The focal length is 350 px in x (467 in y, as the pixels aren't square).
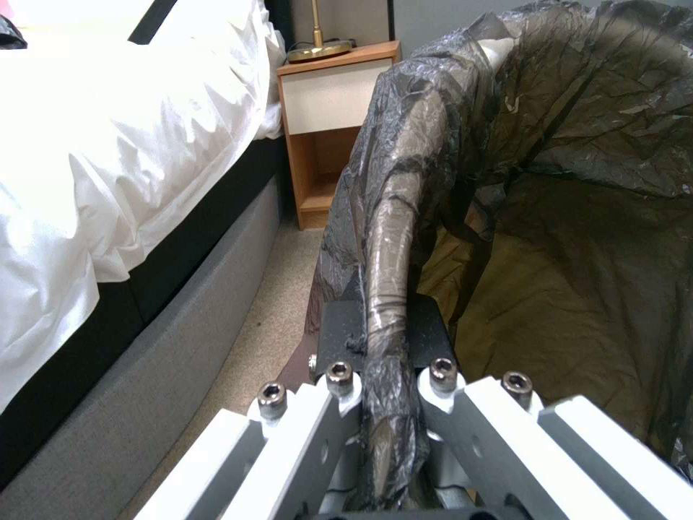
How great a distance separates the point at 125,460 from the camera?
1.857ft

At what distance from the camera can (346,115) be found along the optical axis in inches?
41.65

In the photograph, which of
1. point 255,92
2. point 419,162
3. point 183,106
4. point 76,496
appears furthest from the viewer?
point 255,92

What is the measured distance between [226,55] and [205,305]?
41.0 centimetres

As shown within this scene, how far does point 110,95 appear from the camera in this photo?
20.99 inches

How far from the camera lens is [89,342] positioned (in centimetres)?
51.2

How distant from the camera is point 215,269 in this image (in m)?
0.745

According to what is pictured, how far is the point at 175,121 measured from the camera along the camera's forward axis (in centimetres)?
62.0

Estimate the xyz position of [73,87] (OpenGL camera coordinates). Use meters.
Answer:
(-0.388, 0.187, -0.494)

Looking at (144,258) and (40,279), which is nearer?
(40,279)

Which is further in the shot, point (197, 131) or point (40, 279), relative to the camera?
point (197, 131)

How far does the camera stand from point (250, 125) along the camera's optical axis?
809mm

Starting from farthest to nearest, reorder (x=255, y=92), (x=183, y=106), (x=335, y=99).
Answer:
(x=335, y=99) → (x=255, y=92) → (x=183, y=106)

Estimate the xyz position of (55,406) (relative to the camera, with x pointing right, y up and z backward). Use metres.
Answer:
(-0.392, -0.146, -0.470)

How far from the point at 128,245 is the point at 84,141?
0.117 metres

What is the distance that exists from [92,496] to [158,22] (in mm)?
689

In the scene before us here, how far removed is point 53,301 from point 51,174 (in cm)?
11.0

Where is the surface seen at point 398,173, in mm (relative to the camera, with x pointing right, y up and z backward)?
(18, 23, -120)

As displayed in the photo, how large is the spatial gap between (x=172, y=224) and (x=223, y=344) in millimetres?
256

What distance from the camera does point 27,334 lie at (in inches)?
14.90

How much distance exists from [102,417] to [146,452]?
11.2 centimetres

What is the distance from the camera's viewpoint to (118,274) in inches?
18.62

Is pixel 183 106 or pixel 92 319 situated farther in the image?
pixel 183 106
